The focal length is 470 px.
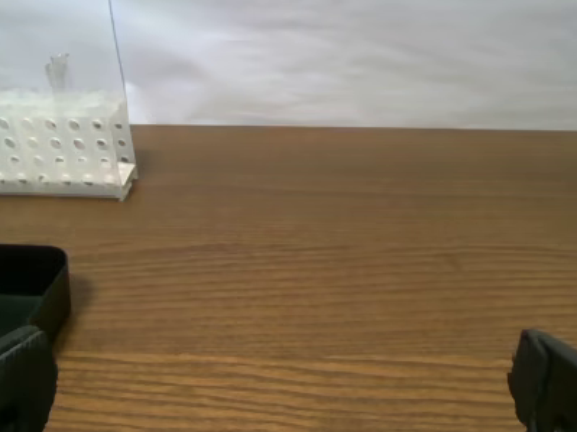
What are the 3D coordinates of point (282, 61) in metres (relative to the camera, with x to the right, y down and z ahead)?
(-0.007, -0.190, 0.578)

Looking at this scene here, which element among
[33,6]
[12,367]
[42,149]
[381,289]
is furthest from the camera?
[33,6]

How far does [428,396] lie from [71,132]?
0.371 meters

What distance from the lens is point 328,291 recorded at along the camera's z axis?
1.173 feet

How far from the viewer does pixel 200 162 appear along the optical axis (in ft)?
1.740

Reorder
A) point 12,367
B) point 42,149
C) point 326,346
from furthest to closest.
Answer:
point 42,149 > point 326,346 > point 12,367

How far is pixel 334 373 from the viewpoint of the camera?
29.4 centimetres

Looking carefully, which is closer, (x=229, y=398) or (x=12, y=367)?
(x=12, y=367)

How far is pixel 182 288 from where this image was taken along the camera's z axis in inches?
14.04

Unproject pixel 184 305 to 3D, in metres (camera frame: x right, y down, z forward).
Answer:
(-0.075, 0.065, 0.342)

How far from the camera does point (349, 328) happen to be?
1.068 feet

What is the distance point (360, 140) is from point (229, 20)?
0.697 feet

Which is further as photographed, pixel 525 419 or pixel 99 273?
pixel 99 273

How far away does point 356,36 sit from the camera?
1.842 ft

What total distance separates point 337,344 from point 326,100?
1.229ft

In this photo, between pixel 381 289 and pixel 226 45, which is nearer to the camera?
pixel 381 289

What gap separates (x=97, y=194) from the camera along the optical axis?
465mm

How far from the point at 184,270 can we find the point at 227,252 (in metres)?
0.040

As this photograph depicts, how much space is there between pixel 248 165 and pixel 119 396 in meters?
0.302

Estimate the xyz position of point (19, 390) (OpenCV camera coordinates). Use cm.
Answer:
(-4.8, 3.1, 8.3)

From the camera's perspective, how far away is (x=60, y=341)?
31.1cm

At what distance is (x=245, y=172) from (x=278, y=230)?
0.115 metres

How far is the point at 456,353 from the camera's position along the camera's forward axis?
0.308 metres
